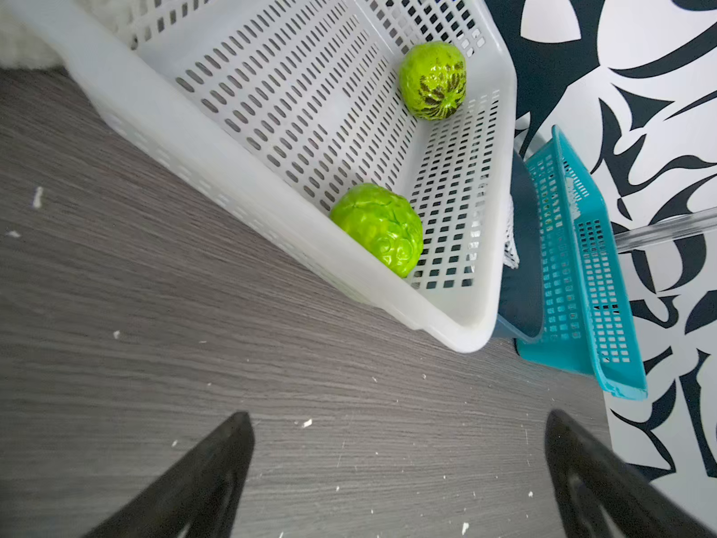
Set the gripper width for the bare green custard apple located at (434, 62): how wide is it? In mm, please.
About 71 millimetres

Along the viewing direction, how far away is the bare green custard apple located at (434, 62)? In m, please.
About 0.303 metres

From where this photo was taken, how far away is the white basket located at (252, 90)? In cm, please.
About 22.1 centimetres

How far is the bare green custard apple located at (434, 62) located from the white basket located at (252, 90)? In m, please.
About 0.182 metres

